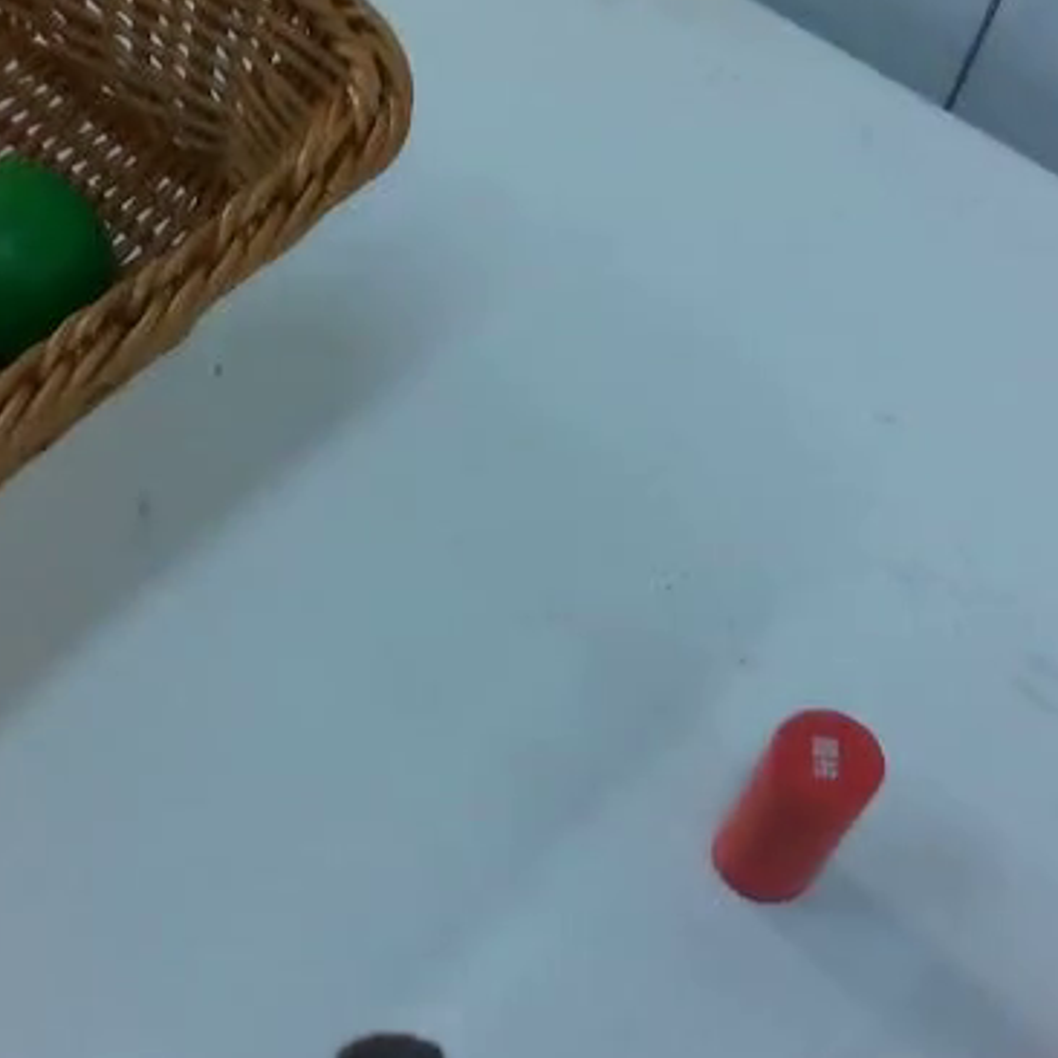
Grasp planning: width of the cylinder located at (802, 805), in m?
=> 0.027
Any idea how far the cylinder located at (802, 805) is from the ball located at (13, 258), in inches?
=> 9.7
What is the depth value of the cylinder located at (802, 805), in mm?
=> 447
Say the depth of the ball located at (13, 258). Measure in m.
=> 0.457
